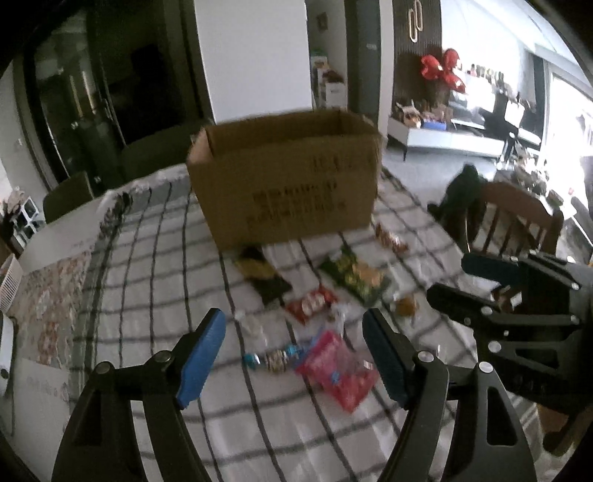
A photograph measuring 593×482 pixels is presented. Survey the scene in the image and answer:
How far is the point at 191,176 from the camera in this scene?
8.80 inches

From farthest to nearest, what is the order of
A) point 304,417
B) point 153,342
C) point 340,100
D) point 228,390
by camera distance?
point 340,100 → point 153,342 → point 228,390 → point 304,417

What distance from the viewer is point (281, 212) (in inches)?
11.25

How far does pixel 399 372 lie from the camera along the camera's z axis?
0.069m

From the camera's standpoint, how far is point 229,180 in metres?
0.237

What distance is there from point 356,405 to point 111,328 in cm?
33.8

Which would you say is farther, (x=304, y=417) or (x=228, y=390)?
(x=228, y=390)

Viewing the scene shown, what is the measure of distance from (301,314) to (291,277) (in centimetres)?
6.2

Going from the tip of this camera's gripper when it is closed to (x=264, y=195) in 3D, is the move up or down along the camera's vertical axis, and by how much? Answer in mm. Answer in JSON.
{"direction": "up", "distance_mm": 101}

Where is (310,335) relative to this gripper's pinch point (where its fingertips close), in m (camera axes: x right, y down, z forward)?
(0.018, 0.055, 0.105)

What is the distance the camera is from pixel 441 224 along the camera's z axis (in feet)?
1.381

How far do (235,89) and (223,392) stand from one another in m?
1.366

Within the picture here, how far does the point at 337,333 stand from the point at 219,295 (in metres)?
0.152

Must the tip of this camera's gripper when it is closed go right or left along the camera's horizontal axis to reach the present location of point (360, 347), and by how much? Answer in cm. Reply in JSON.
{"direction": "right", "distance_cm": 7.1}

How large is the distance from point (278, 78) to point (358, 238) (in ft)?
3.957

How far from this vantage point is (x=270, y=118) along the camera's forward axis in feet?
1.037

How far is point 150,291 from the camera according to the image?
0.287 meters

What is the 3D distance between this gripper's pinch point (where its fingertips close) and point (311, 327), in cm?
12.2

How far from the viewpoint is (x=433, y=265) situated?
27.9cm

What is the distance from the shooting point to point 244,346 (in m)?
0.230

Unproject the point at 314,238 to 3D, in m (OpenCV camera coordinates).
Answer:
(0.030, -0.019, 0.332)

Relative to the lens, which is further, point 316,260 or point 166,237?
point 166,237

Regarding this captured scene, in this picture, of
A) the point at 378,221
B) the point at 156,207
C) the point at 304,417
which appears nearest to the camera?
the point at 304,417

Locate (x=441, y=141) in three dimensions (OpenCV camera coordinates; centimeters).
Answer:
(156.6, -117.0, 183.6)

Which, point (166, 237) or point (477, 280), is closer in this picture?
point (477, 280)

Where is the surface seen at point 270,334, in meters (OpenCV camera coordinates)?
(-0.026, 0.090, 0.238)

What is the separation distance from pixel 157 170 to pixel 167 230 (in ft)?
1.243
